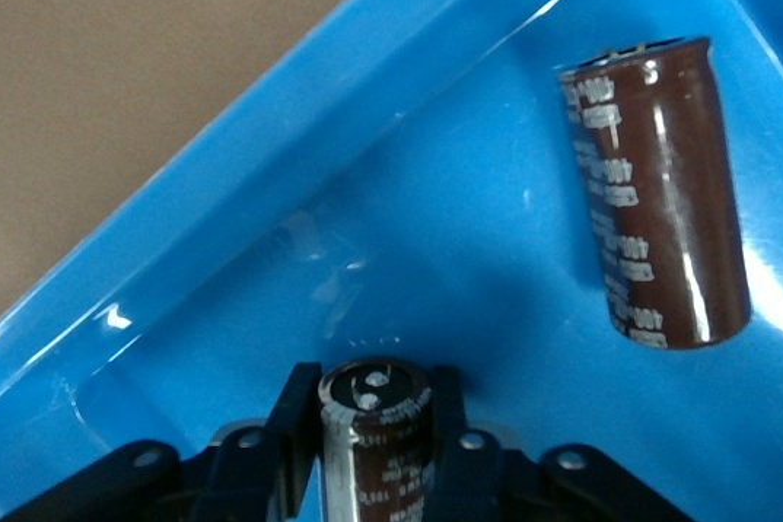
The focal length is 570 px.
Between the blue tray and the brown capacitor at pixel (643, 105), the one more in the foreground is the brown capacitor.
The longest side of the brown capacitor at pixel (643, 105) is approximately 0.062 metres.
